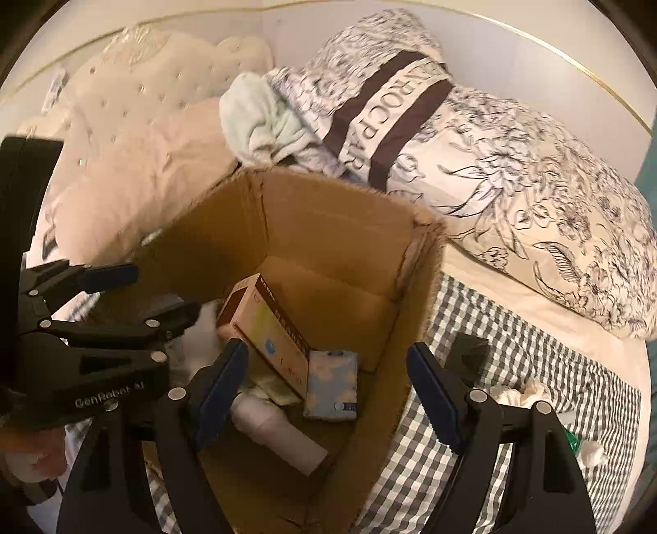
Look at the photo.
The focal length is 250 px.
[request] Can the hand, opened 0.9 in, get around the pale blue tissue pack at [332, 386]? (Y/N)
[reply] N
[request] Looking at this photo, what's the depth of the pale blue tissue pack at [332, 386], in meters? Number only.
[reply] 0.234
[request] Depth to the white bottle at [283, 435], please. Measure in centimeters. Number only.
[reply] 18.7
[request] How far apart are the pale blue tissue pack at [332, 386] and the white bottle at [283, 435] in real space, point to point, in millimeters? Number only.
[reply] 70
